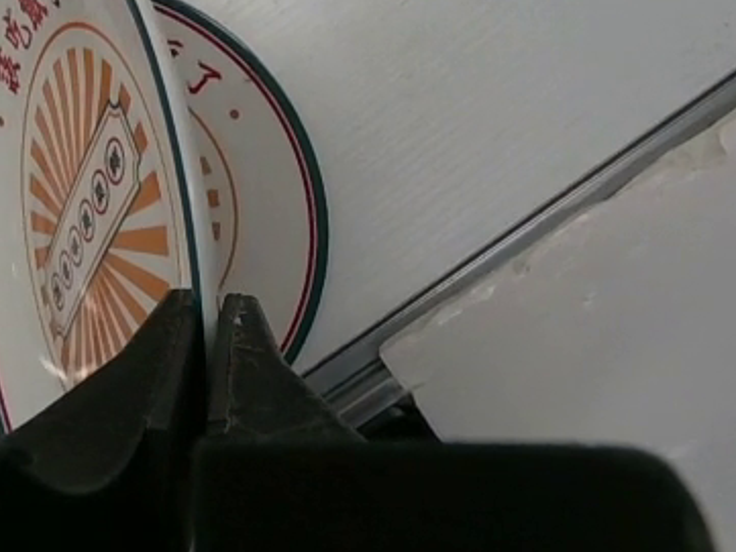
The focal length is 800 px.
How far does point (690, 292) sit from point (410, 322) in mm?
102

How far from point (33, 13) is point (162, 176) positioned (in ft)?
0.22

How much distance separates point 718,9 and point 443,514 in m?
0.30

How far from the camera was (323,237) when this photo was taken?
28.6cm

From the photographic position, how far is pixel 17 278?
21.5 cm

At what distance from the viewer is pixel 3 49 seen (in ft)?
0.64

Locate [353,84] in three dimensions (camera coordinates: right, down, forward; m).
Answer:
(-0.005, -0.067, 0.280)

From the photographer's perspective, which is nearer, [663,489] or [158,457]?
[663,489]

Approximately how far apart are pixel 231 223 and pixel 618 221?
13.9 centimetres

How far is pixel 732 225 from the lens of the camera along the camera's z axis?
30.9 centimetres

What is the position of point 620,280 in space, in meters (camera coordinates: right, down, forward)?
(0.090, 0.001, 0.309)

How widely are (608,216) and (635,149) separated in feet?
0.08

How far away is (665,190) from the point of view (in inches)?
11.91

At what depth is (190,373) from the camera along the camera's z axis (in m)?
0.10

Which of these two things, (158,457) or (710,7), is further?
(710,7)

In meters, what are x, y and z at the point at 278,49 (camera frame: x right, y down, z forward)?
(-0.031, -0.079, 0.273)

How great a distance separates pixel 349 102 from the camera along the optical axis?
0.28 m

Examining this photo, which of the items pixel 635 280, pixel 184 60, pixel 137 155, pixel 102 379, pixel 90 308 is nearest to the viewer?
pixel 102 379

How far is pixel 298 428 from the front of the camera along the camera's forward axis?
8.5 cm

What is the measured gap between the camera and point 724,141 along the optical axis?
11.85 inches

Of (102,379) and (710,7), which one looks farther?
(710,7)

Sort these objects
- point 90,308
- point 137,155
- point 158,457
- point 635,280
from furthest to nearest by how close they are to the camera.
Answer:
1. point 635,280
2. point 90,308
3. point 137,155
4. point 158,457

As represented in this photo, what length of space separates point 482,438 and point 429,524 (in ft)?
0.96
